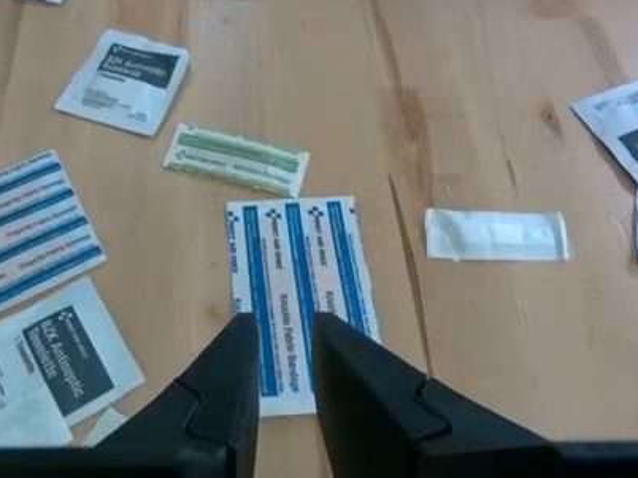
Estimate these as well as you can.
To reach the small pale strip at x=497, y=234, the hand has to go right.
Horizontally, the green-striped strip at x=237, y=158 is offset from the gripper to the left.
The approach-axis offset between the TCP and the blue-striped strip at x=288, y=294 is 3 inches.
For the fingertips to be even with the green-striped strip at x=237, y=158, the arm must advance 5 inches.
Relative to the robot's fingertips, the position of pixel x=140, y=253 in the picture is higher.
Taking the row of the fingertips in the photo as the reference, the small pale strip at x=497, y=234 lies above it.
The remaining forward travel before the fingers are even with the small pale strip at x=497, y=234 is 4 inches.
